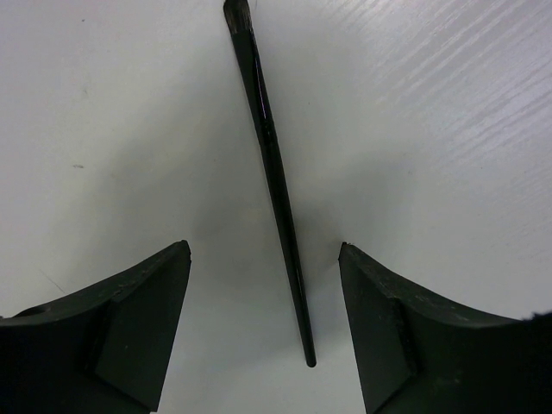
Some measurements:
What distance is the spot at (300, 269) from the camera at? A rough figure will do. 0.16 meters
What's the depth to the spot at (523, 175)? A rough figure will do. 0.13 meters
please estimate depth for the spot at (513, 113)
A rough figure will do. 0.12 meters
